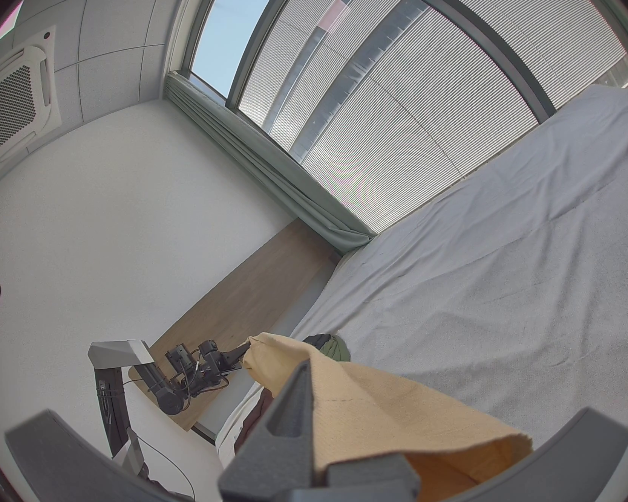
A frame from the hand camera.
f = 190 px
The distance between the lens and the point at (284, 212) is 61.0 inches.
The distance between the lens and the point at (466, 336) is 10.9 inches.
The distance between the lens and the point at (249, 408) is 24.5 inches.
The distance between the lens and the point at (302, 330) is 36.9 inches.
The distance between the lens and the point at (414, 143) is 37.7 inches.
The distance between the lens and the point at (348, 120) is 42.1 inches.
